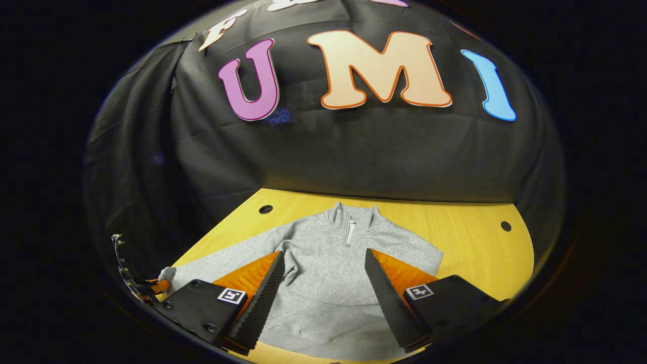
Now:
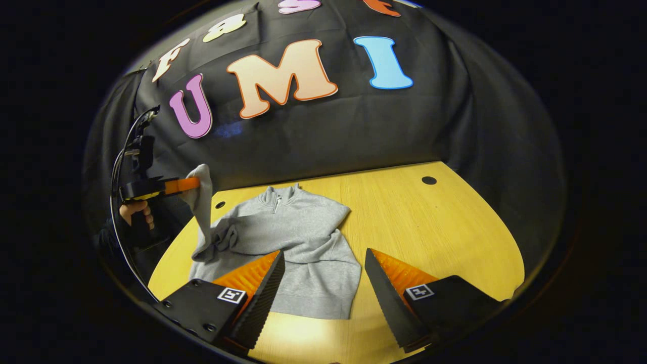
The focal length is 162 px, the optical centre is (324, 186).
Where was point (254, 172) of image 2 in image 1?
[320, 178]
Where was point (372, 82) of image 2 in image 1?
[484, 104]
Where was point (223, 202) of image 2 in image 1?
[270, 206]
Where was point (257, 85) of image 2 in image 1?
[351, 67]
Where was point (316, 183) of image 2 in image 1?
[396, 208]
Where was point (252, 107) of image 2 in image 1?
[342, 95]
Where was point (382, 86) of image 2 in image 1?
[492, 113]
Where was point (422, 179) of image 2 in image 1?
[501, 223]
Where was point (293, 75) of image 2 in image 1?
[402, 68]
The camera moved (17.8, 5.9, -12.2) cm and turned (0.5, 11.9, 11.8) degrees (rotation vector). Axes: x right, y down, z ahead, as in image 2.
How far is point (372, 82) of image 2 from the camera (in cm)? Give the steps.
Match in image 1: (484, 104)
Lens distortion: too large to triangulate
Depth: about 44.1 cm
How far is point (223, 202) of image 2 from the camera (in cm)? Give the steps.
Match in image 1: (270, 206)
Lens distortion: too large to triangulate
Depth: about 64.9 cm
